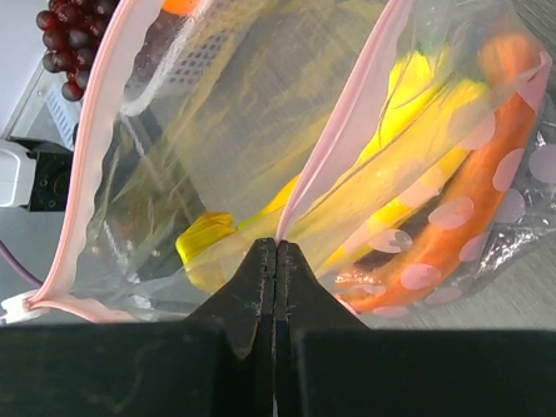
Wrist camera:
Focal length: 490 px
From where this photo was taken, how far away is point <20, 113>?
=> 79.3 cm
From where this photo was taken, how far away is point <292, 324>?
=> 8.3 cm
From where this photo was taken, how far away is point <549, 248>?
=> 33.8 cm
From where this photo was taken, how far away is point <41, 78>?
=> 75.4 cm
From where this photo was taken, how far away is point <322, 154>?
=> 14.2 cm
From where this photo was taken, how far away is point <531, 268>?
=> 34.5 cm
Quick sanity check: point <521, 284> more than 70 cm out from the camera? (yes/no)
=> No
